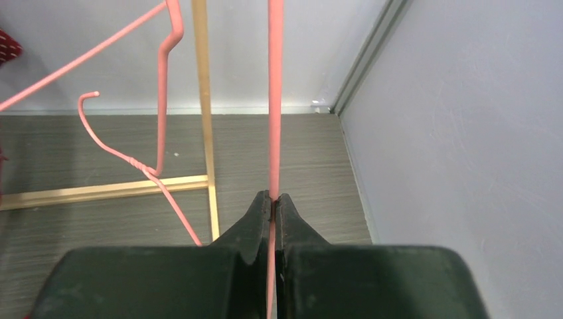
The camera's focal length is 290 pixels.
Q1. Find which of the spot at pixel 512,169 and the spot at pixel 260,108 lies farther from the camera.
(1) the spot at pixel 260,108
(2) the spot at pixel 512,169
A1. 1

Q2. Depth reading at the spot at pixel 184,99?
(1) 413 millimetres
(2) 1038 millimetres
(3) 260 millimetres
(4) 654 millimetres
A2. 4

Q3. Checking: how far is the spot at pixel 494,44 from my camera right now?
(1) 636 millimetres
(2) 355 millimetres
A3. 2

